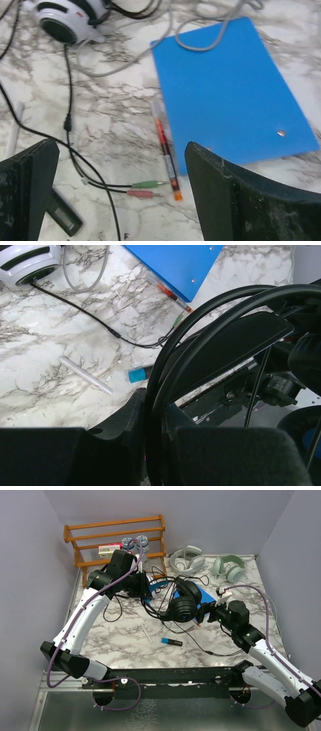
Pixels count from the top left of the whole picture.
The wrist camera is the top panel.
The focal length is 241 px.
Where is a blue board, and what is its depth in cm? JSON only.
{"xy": [229, 84], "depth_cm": 33.3}
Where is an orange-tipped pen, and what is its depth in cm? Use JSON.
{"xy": [165, 146], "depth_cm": 32.7}
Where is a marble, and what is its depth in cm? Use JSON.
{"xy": [122, 146], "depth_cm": 35.0}
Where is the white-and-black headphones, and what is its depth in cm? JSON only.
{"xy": [70, 11], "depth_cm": 36.4}
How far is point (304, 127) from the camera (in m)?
0.281
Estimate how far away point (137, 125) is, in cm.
35.6
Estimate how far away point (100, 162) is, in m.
0.349
